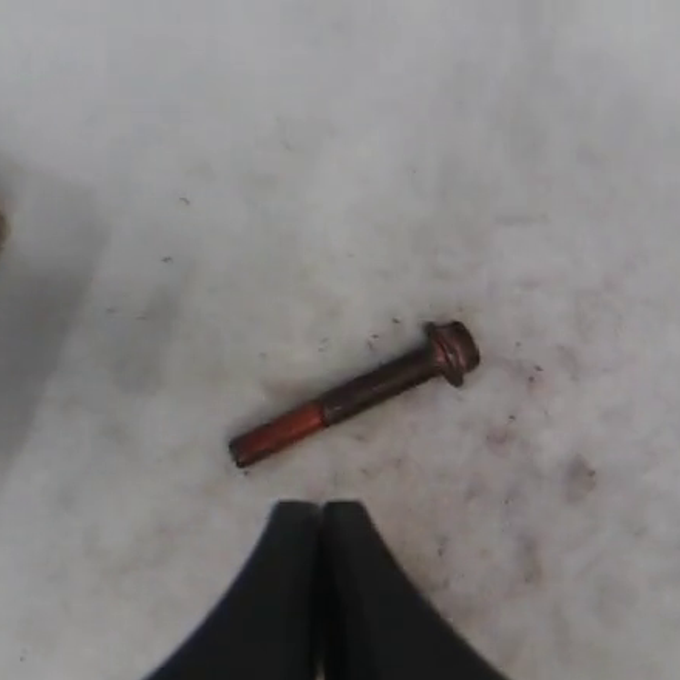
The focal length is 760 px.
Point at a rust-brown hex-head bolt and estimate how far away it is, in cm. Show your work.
Location: (450, 354)
Edge pixels: (275, 418), (475, 343)
Size in the image = √((475 - 275)² + (418 - 343)²) = 214 px
Real size ≈ 5.1 cm
Distance from the camera = focal length × real size / size in the image = 760 × 5.1 / 214 = 18.1 cm
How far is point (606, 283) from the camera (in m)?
0.18
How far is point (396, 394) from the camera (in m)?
0.18
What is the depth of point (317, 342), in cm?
18.9
